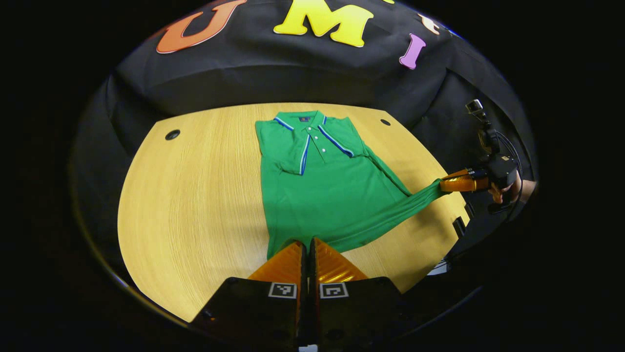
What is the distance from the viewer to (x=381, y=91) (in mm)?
582

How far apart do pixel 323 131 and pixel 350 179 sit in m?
0.196

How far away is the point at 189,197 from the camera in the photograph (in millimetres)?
232

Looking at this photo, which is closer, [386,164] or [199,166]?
[199,166]

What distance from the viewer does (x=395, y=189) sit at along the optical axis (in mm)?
344

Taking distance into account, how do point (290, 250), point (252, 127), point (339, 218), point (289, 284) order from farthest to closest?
point (252, 127), point (339, 218), point (290, 250), point (289, 284)

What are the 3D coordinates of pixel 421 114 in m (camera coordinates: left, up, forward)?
(-0.725, 0.477, 0.747)

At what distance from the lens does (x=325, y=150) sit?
382mm

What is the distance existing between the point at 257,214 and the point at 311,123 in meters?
0.352

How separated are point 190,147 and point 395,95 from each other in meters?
0.908

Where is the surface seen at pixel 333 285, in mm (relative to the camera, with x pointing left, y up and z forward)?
(-12, -64, 65)

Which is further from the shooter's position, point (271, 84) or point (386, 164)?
point (271, 84)

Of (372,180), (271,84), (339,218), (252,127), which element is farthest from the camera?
(271,84)

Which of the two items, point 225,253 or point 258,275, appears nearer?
point 258,275

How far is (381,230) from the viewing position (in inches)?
10.33

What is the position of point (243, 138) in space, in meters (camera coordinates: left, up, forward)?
(0.174, 0.120, 0.370)

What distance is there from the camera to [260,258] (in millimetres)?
201

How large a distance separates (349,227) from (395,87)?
76.6 centimetres

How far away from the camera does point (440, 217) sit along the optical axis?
0.318 meters

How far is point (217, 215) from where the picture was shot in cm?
22.7

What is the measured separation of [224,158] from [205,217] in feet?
0.519

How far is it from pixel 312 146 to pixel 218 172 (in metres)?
0.233

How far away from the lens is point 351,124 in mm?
506
